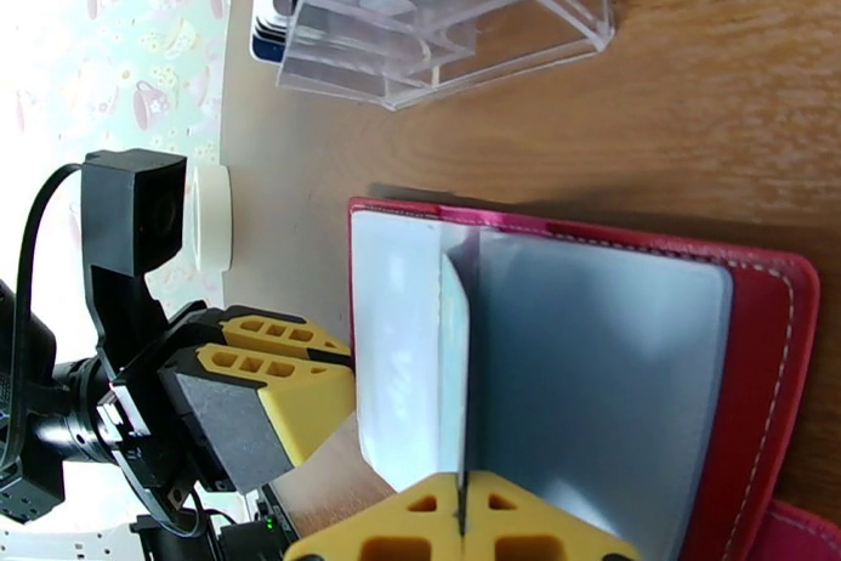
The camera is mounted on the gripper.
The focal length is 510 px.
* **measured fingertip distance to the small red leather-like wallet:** 5 centimetres.
